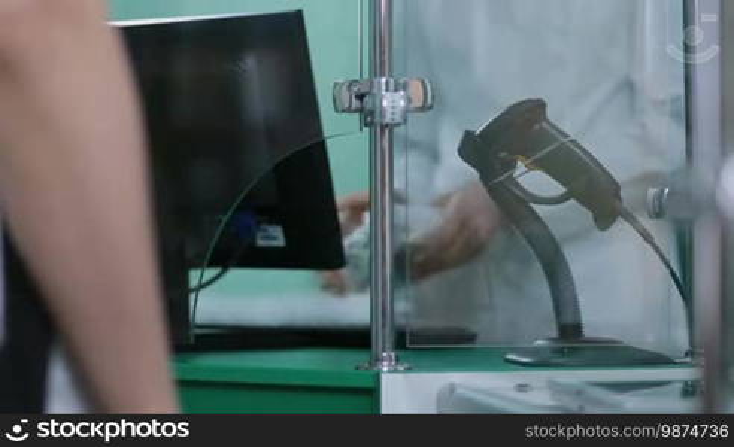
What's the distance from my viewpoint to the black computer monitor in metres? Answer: 1.67
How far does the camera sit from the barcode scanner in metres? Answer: 1.63
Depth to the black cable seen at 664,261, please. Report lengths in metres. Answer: 1.60
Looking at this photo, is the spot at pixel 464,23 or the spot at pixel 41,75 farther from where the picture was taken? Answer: spot at pixel 464,23
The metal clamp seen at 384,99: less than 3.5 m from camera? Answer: Yes.
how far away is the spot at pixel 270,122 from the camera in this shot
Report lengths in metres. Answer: 1.67
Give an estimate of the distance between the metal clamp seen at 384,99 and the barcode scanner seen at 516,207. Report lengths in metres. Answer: 0.20
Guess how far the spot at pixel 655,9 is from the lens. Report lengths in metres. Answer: 1.66
